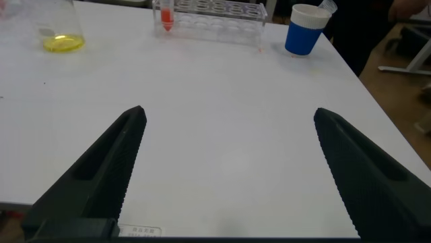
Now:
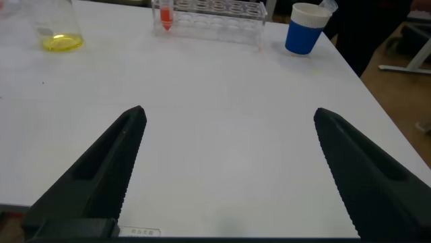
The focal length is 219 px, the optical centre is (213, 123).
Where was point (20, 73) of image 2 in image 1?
[22, 73]
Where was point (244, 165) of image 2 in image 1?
[244, 165]
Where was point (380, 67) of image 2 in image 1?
[379, 68]
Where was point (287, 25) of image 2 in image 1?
[286, 27]
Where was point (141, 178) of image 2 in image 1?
[142, 177]
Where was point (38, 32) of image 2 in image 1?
[39, 32]
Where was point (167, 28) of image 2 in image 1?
[167, 29]
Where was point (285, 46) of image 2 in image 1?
[285, 47]
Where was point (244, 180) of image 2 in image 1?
[244, 179]
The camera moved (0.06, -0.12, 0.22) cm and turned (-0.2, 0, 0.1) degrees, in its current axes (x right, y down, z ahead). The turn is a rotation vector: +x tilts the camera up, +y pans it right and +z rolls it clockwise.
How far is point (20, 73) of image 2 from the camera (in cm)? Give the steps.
In image 1: (22, 73)
Lens distortion: small
With the camera's turn undone = (22, 73) rotated by (0.2, 0, -0.1) degrees = (22, 73)
Parallax in x = 22 - 20 = 2 px, too small to triangulate
Depth ≈ 35.4 cm
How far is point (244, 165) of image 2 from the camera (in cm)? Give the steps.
In image 1: (244, 165)
Lens distortion: small
With the camera's turn undone = (244, 165) rotated by (0.2, 0, -0.1) degrees = (244, 164)
Parallax in y = 164 - 165 = -1 px, too small to triangulate
Depth ≈ 26.5 cm
